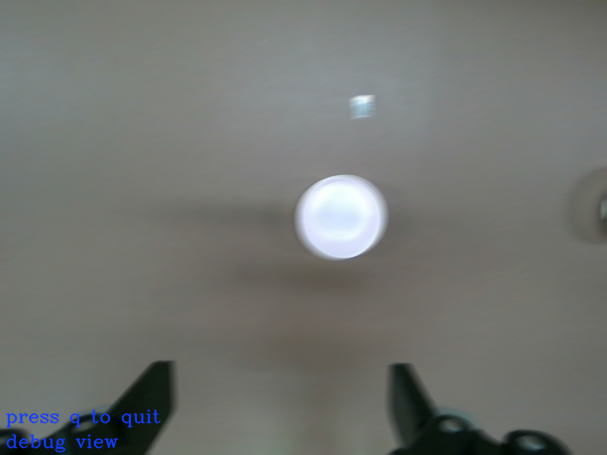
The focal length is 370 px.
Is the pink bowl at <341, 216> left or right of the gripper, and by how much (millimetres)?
Right: 63 millimeters.
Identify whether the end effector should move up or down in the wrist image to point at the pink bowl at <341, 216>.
Up.
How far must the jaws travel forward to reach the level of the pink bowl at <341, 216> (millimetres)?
397 millimeters.
